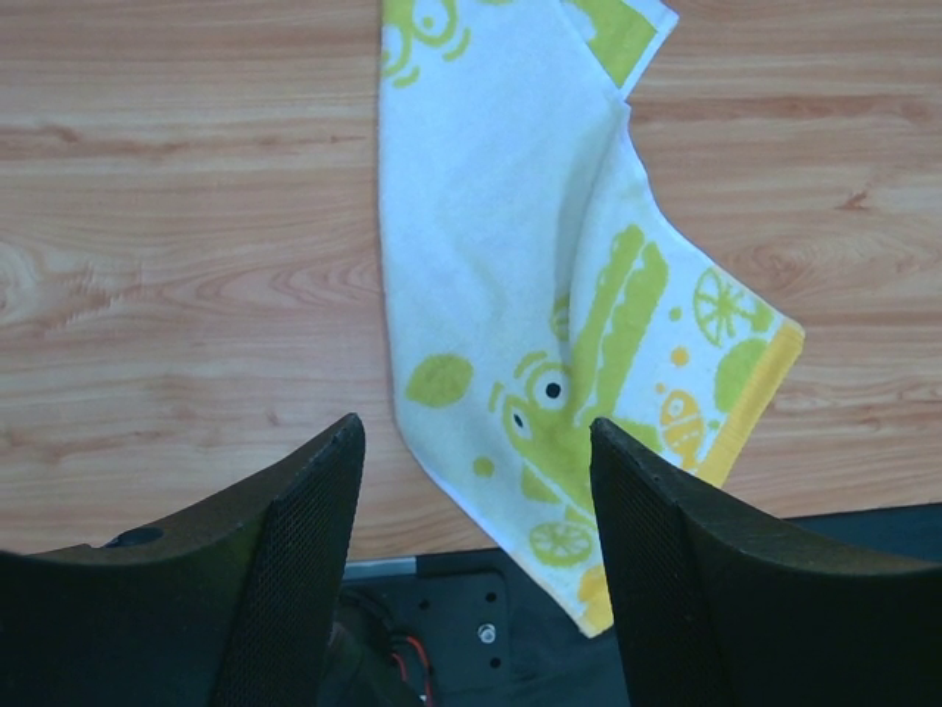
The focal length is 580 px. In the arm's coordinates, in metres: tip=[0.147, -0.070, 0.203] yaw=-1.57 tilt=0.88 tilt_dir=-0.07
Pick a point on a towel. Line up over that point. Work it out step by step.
Towel: at (551, 308)
Where the gripper would land: (450, 396)
Gap right in the picture ~ 0.061 m
Gap up in the picture ~ 0.053 m
Picture right, in the arm's axes = (cos(yaw), sin(yaw)) = (cos(-1.57), sin(-1.57)) = (0.001, -1.000)
Picture up, in the arm's axes = (-sin(yaw), cos(yaw)) = (1.000, 0.001)
Move = gap right * picture right + gap up * picture up = 0.061 * (0.001, -1.000) + 0.053 * (1.000, 0.001) = (0.053, -0.061) m
Target = tip + move = (0.147, -0.070) + (0.053, -0.061) = (0.200, -0.131) m
Length of the move = sqrt(0.053**2 + (-0.061)**2) = 0.081 m
Lined up before moving (within 0.02 m)? 0.081 >= 0.02, so no
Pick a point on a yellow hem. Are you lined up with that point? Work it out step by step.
Yellow hem: at (786, 345)
Where the gripper would land: (450, 396)
Gap right in the picture ~ 0.213 m
Gap up in the picture ~ 0.033 m
Picture right, in the arm's axes = (cos(yaw), sin(yaw)) = (cos(-1.57), sin(-1.57)) = (0.001, -1.000)
Picture up, in the arm's axes = (-sin(yaw), cos(yaw)) = (1.000, 0.001)
Move = gap right * picture right + gap up * picture up = 0.213 * (0.001, -1.000) + 0.033 * (1.000, 0.001) = (0.033, -0.213) m
Target = tip + move = (0.147, -0.070) + (0.033, -0.213) = (0.180, -0.283) m
Length of the move = sqrt(0.033**2 + (-0.213)**2) = 0.216 m
Lined up (within 0.02 m)? 0.216 >= 0.02, so no
